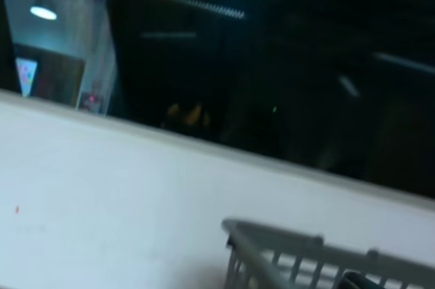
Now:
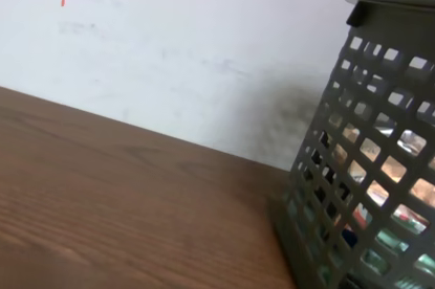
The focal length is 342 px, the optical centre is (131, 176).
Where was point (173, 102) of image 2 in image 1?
[113, 285]
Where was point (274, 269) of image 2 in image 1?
out of view
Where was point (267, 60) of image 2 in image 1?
[187, 249]
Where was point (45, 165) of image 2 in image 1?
out of view
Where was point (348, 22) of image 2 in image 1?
[228, 244]
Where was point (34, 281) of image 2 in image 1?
out of view
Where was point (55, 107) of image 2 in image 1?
out of view
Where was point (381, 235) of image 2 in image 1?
out of view
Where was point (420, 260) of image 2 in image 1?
out of view
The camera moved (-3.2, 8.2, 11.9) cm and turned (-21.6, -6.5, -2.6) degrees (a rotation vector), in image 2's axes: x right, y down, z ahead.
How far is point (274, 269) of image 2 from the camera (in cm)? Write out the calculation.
Same point in image 1: out of view, so can't triangulate
Depth by eye ≈ 38.2 cm
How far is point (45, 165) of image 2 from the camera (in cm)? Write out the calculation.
Same point in image 1: out of view, so can't triangulate
Depth by eye ≈ 43.9 cm
